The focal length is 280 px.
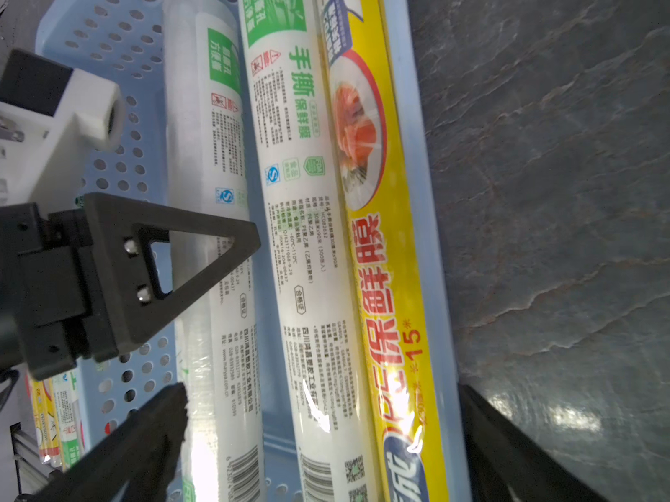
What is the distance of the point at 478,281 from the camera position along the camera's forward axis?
6.02 inches

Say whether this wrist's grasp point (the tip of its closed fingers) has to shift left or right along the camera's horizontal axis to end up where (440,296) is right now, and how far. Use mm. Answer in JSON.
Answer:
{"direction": "right", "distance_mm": 38}

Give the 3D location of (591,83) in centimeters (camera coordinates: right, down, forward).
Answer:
(10.9, -6.7, 12.9)

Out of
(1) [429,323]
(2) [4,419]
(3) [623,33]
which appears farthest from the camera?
(2) [4,419]

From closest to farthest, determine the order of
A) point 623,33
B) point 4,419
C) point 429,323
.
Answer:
point 429,323 < point 623,33 < point 4,419

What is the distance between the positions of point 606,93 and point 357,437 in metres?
0.184

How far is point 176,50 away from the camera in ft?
0.501

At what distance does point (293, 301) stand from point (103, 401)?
0.183 m

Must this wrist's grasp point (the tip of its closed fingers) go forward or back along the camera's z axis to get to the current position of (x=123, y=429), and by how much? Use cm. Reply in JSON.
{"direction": "back", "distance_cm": 2.6}

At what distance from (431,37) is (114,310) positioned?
0.634 ft

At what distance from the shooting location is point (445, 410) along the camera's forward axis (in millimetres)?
90

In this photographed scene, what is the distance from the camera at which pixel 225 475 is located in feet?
0.473

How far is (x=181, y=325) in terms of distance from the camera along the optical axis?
14.6 centimetres

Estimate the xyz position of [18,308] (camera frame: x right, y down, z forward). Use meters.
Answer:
(-0.117, 0.020, 0.095)

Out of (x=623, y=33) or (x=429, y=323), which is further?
(x=623, y=33)

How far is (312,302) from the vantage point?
14.2cm

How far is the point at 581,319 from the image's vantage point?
0.137m

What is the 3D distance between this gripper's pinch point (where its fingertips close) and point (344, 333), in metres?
0.052

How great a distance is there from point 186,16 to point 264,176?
0.100m

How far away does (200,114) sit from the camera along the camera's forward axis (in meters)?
0.151

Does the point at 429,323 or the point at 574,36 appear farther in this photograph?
the point at 574,36

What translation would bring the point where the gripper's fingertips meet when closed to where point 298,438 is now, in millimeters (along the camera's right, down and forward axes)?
(-13, 45, 55)

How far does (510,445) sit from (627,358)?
101 mm

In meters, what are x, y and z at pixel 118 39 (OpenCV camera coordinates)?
(-0.163, -0.148, 0.195)

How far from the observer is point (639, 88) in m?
0.123

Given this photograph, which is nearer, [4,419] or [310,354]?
[310,354]

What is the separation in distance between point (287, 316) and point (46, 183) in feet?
0.420
